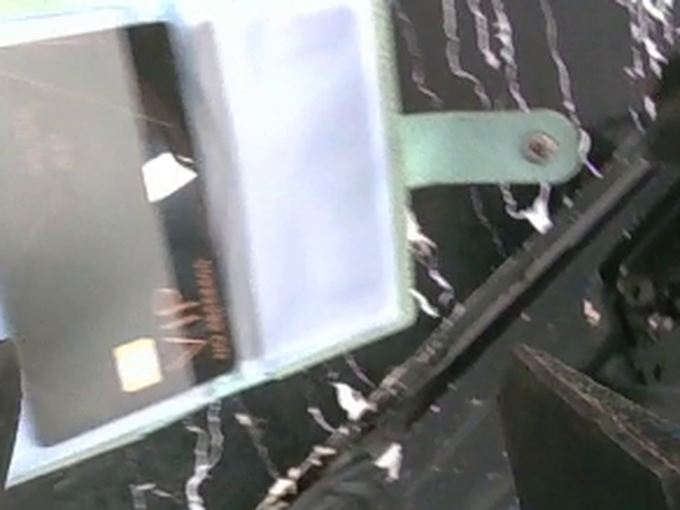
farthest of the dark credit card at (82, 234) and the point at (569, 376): the dark credit card at (82, 234)
